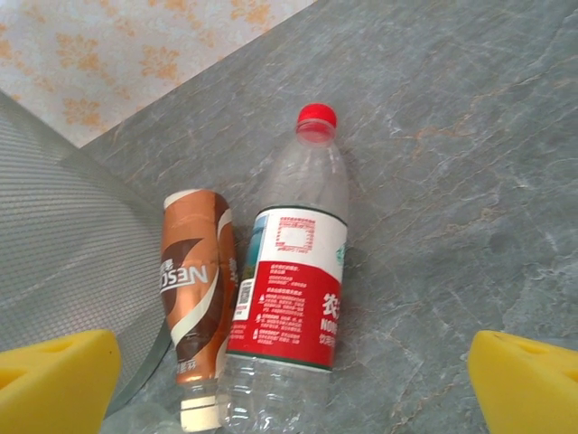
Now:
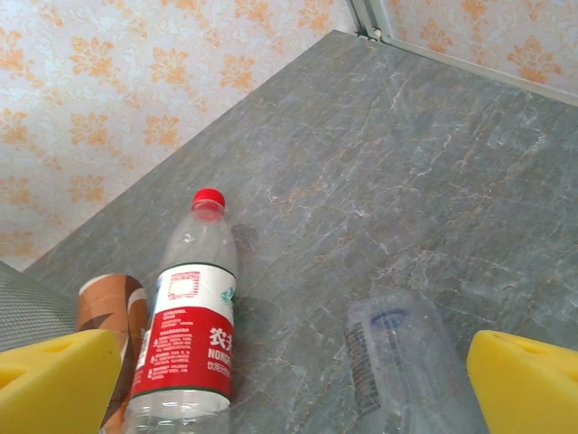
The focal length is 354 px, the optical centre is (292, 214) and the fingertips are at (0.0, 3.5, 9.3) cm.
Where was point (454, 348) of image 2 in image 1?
out of view
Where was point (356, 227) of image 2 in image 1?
[512, 201]
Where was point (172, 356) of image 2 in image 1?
[283, 322]
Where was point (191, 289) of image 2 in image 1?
[304, 242]
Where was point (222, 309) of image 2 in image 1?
[336, 271]
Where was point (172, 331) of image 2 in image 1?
[281, 290]
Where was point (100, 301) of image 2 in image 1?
[189, 221]
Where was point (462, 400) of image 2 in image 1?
out of view
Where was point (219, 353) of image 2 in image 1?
[330, 324]
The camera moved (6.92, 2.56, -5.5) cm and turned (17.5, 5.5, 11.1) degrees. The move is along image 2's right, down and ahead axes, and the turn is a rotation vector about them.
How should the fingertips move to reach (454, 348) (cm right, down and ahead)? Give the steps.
In image 1: out of view, so can't triangulate
Estimated depth ≈ 19.7 cm
Right of the camera ≈ 9.1 cm
Down from the camera ≈ 7.6 cm
From the fingertips = (right, down, depth) - fingertips = (9.1, 7.6, 19.7) - (0.0, 3.5, 9.3) = (9.1, 4.1, 10.4) cm
Between the fingers? no
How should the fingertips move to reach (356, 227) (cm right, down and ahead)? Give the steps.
In image 1: (512, 201)
Lens distortion: small
With the camera's turn undone = (512, 201) rotated by (-17.5, -5.5, -11.1) degrees = (475, 270)
Disparity in x = 475 - 356 = 119 px
Pixels from centre = 475 - 292 = 183 px
Depth = (focal length * move right - pixels from centre * move ahead) / disparity = (354 * 6.92 - 183 * (-5.5)) / 119 = (2449.68 - (-1006.5)) / 119 = 3456.18 / 119 = 29.0 cm
Right of the camera = (x - centre x) * depth / focal length = (356 - 292) * 29.0 / 354 = 5.2 cm
Down from the camera = (y - centre y) * depth / focal length = (227 - 214) * 29.0 / 354 = 1.1 cm
From the fingertips = (right, down, depth) - fingertips = (5.2, 1.1, 29.0) - (0.0, 3.5, 9.3) = (5.2, -2.4, 19.7) cm
Between the fingers? no
